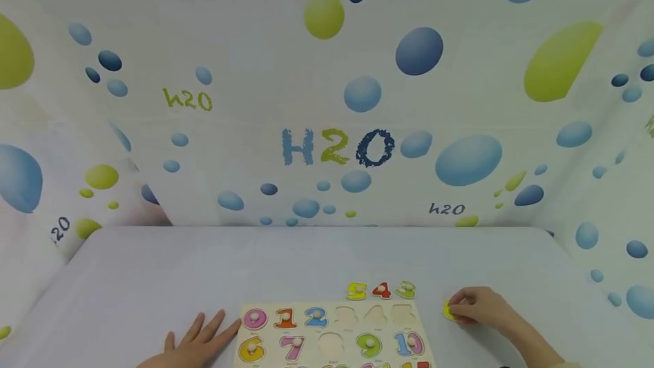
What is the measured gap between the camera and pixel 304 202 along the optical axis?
0.69 metres

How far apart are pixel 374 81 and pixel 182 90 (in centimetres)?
30.2

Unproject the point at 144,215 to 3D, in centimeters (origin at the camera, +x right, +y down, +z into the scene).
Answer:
(-39.7, 7.6, 71.5)

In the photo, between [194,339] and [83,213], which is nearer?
[194,339]

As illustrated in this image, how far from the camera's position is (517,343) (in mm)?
439

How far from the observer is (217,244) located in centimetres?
67.2

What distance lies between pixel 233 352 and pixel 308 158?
369mm

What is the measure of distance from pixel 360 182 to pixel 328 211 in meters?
0.11

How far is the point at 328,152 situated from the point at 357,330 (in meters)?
0.34

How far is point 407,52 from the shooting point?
0.49 metres

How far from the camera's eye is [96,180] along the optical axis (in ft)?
2.10

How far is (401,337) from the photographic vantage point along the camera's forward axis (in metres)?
0.50

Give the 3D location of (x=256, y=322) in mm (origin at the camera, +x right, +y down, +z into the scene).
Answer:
(-113, 245, 508)

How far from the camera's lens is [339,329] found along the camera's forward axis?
0.51 m

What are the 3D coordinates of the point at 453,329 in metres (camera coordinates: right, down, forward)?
(0.207, 0.263, 0.520)

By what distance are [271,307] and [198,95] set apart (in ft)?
1.29

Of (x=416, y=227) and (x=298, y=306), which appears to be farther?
(x=416, y=227)

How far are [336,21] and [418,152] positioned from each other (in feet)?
0.92

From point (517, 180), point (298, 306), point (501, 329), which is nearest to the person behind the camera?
point (501, 329)

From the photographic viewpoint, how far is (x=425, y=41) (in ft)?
1.59

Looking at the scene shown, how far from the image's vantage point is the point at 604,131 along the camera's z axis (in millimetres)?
630

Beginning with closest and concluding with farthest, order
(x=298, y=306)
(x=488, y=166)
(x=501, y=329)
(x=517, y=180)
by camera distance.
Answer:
1. (x=501, y=329)
2. (x=298, y=306)
3. (x=488, y=166)
4. (x=517, y=180)

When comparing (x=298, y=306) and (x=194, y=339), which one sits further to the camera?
(x=298, y=306)
